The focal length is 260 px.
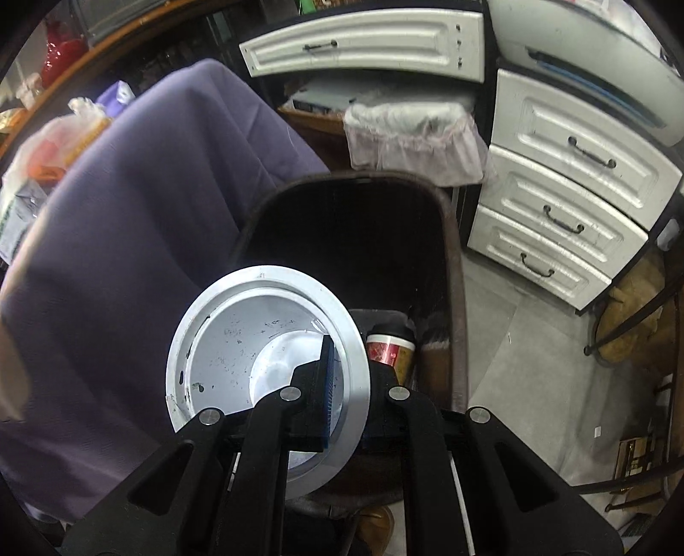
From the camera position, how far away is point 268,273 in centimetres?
11.3

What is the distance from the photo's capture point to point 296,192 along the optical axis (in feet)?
0.946

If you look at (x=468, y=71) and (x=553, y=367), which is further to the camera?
(x=553, y=367)

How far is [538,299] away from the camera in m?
0.649

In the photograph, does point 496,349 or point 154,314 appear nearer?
point 154,314

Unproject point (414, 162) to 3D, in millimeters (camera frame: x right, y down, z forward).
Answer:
(174, -275, 579)

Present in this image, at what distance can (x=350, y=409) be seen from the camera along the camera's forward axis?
0.256 ft

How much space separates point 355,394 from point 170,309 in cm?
14.9

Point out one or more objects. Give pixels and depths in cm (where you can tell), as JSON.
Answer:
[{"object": "dark bin", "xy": [354, 239], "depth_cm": 35.1}, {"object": "red cup", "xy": [391, 347]}, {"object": "white bowl", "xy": [265, 367], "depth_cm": 13.9}]

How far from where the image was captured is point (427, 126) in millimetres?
477

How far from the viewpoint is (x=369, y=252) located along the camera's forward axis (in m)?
0.368

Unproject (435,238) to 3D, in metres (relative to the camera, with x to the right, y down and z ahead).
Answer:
(0.089, -0.036, 0.240)

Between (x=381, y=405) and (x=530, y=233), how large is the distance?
2.112ft

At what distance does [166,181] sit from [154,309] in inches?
3.32

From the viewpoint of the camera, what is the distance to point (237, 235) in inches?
9.97

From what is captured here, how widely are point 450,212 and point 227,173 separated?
209 millimetres

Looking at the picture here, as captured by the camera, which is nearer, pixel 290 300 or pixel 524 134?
pixel 290 300

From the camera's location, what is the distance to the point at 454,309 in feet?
0.566
